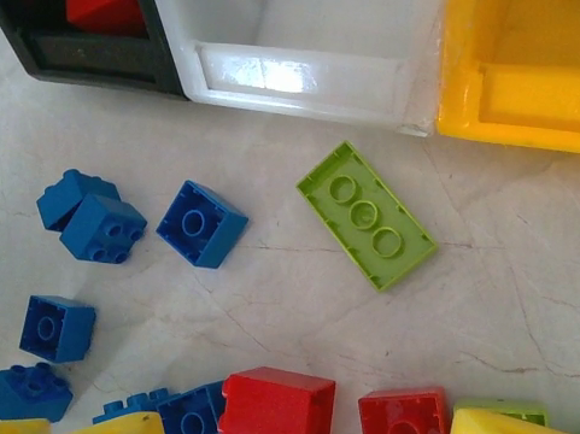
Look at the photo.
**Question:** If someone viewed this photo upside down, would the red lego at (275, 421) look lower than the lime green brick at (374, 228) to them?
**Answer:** no

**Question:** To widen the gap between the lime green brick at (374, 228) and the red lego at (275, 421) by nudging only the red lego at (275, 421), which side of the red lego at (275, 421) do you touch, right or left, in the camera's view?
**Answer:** right

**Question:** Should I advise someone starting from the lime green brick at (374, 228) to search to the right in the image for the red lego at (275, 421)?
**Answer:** no

